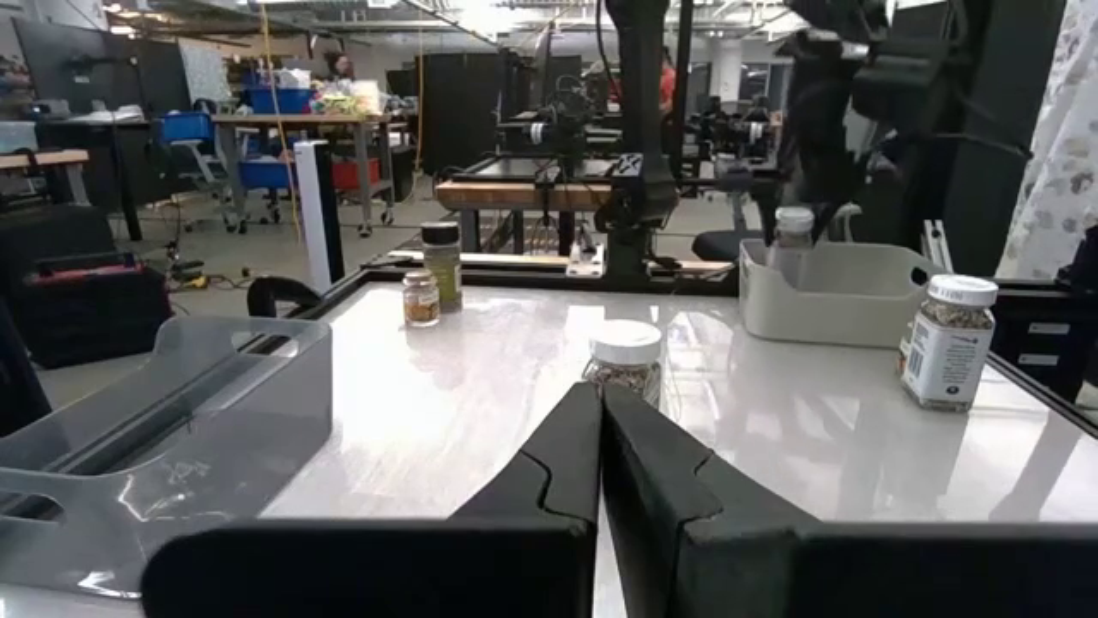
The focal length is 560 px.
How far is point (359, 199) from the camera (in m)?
4.131
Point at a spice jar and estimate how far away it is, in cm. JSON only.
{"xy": [954, 320], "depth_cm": 44.8}
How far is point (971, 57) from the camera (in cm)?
63.5
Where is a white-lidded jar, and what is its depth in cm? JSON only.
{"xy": [791, 248], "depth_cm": 58.5}
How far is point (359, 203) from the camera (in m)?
4.362
